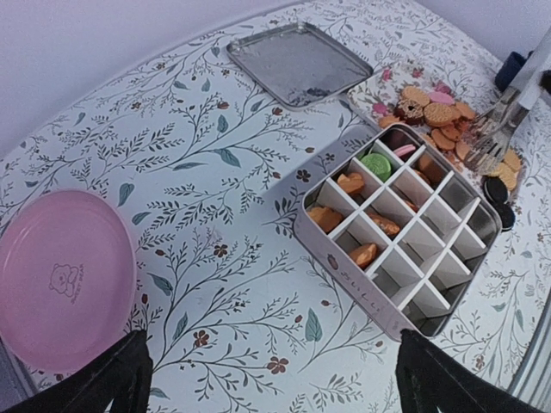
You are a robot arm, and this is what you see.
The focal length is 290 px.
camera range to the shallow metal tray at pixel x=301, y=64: 431 millimetres
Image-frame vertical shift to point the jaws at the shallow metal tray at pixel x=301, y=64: up
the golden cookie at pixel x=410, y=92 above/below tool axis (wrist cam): up by 69 millimetres
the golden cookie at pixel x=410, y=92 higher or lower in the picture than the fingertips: higher
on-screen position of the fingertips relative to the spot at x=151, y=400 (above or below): above
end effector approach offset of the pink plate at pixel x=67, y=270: 139 millimetres
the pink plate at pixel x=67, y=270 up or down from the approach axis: down
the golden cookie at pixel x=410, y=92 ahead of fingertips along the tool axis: 385 millimetres
